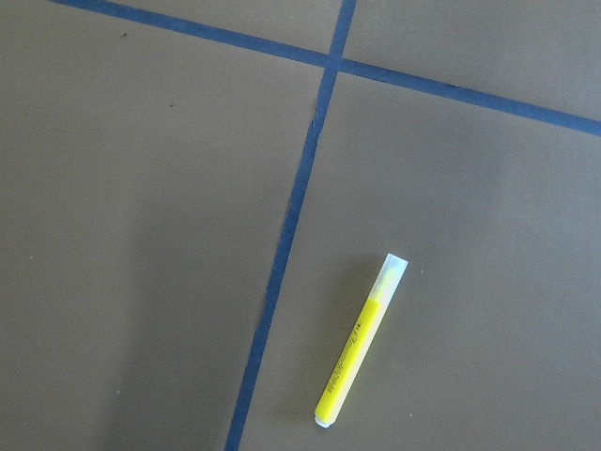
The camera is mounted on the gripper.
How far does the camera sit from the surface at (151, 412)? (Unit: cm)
33cm

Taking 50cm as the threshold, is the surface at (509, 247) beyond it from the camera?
nope

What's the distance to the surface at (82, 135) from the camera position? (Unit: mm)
328mm

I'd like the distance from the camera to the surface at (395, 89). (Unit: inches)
13in

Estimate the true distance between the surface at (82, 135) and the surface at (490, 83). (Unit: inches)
12in

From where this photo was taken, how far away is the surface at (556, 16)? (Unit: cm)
32cm

